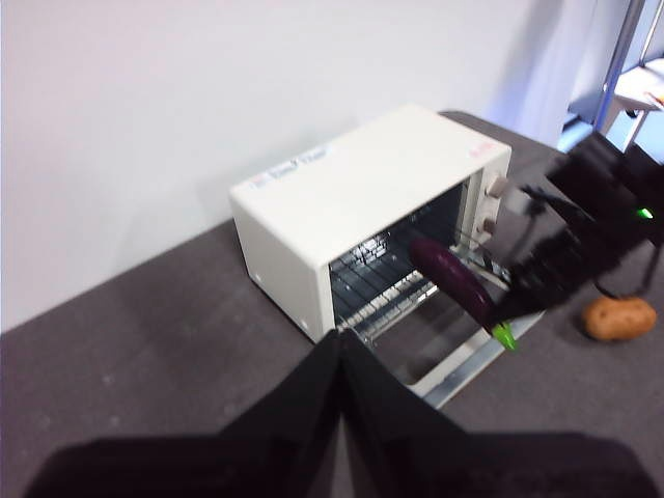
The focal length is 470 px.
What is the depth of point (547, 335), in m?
0.69
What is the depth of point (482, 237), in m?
0.77
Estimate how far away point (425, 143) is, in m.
0.70
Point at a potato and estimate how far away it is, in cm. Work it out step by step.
Pixel: (612, 319)
Opposite edges: (619, 299), (619, 339)
Apparent size = 339 - 299 = 40 px
Real size ~ 5.5 cm
Distance = focal length * real size / apparent size = 470 * 5.5 / 40 = 64.6 cm
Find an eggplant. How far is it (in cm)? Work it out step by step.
Pixel: (475, 305)
Opposite edges: (456, 301), (476, 279)
Apparent size = sqrt((476 - 456)**2 + (301 - 279)**2) = 30 px
Real size ~ 3.6 cm
Distance = focal length * real size / apparent size = 470 * 3.6 / 30 = 56.4 cm
